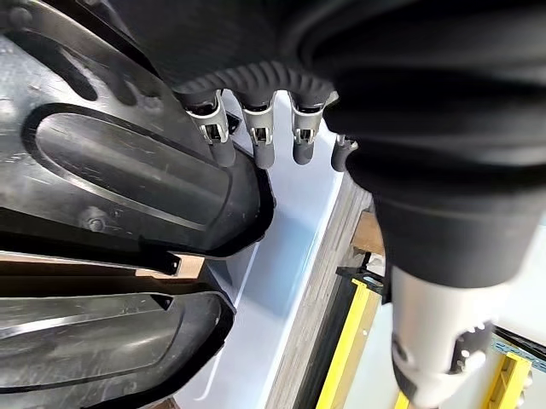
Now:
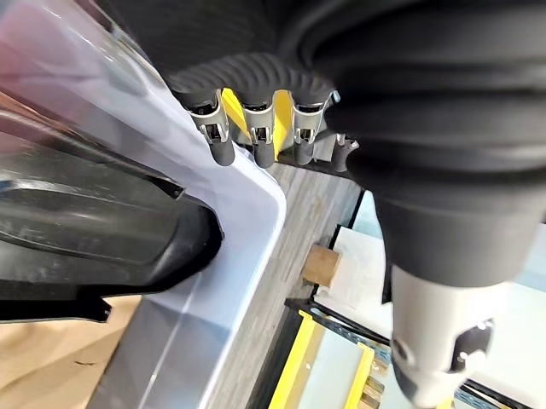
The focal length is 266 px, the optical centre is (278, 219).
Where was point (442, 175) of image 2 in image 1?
on the gripper
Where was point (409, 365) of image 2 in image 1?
on the gripper
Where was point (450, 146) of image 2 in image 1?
on the gripper
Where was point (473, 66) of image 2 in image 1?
on the gripper
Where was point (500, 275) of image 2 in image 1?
on the gripper
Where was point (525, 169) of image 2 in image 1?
on the gripper
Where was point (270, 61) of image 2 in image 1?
on the gripper
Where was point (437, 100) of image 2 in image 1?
on the gripper
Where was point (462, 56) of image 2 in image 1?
on the gripper
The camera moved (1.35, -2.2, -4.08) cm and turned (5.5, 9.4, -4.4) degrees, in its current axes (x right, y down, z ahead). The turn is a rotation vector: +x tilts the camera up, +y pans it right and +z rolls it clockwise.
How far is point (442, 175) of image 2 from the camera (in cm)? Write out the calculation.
In image 1: it moves with the camera, so can't triangulate
Estimated depth ≈ 5.2 cm
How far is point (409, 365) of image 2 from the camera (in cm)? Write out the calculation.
In image 1: it moves with the camera, so can't triangulate
Estimated depth ≈ 7.8 cm
